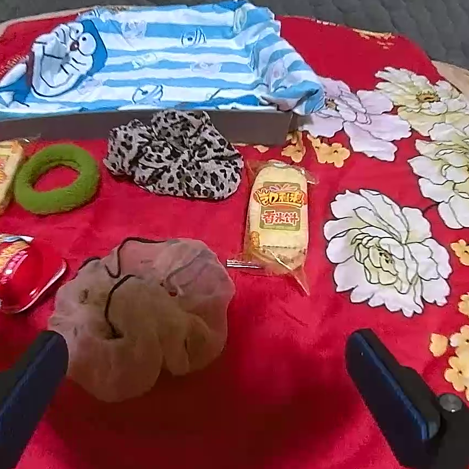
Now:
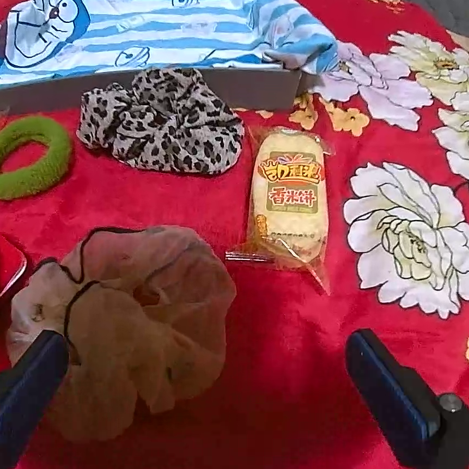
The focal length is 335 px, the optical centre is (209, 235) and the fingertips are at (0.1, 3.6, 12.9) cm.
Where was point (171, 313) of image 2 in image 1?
[186, 303]
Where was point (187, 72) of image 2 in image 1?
[197, 115]
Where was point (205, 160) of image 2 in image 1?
[211, 188]
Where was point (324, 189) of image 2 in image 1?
[306, 212]
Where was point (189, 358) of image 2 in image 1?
[202, 335]
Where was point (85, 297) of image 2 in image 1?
[123, 286]
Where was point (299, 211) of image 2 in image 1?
[285, 229]
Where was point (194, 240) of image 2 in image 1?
[204, 249]
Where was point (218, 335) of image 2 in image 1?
[222, 321]
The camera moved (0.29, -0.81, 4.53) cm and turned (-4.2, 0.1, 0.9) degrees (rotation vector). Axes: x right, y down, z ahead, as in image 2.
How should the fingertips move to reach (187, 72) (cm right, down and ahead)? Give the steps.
Match in image 1: (197, 115)
Lens distortion: too large to triangulate
Depth ≈ 18.2 cm
Right of the camera ≈ -1.3 cm
Down from the camera ≈ -9.7 cm
From the fingertips = (right, down, depth) - fingertips = (-1.3, -9.7, 18.2) - (0.1, 3.6, 12.9) = (-1.4, -13.3, 5.3) cm
Between the fingers? no
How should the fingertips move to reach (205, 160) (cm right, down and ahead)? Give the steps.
Match in image 1: (211, 188)
Lens distortion: small
Without the rotation = (211, 188) rotated by (4.2, -0.1, -0.9) degrees = (209, 163)
Shift in x = 209 - 205 = 4 px, too small to triangulate
Depth ≈ 19.2 cm
Right of the camera = (x - centre x) × depth / focal length = (205 - 209) × 19.2 / 335 = -0.2 cm
Down from the camera = (y - centre y) × depth / focal length = (160 - 235) × 19.2 / 335 = -4.3 cm
From the fingertips = (right, down, depth) - fingertips = (-0.2, -4.3, 19.2) - (0.1, 3.6, 12.9) = (-0.3, -7.9, 6.3) cm
Between the fingers? no
